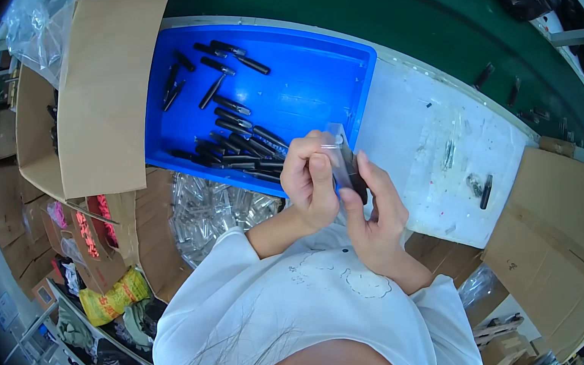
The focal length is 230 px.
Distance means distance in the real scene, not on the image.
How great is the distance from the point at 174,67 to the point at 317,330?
2.209 ft

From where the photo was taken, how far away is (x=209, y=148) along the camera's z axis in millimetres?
578

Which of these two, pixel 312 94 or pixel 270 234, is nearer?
pixel 270 234

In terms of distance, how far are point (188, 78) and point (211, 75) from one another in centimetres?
7.5

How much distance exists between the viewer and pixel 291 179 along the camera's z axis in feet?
0.654

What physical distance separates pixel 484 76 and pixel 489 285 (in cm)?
114.2

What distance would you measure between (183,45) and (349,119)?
490 mm

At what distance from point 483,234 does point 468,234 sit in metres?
0.070

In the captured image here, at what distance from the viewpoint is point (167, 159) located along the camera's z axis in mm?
584

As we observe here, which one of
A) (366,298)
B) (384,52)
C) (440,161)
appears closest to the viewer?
(366,298)

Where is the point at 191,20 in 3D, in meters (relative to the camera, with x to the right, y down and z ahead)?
(-0.304, -0.467, 0.506)

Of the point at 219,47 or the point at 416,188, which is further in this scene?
the point at 416,188

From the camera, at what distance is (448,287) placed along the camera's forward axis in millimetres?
266

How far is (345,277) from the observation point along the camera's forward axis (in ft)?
0.864

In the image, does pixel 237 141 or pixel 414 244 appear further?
pixel 414 244

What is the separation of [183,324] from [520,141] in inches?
35.71

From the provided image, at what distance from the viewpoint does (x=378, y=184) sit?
0.191 metres

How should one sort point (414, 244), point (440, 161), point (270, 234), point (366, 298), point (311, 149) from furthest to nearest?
point (414, 244) → point (440, 161) → point (270, 234) → point (366, 298) → point (311, 149)

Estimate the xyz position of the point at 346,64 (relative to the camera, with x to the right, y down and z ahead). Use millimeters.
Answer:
(121, -276, 484)

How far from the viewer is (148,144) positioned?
1.963 feet

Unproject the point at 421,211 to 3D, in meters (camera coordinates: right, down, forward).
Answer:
(0.351, 0.079, 0.561)

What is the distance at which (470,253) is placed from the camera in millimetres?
815

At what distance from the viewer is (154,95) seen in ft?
1.860
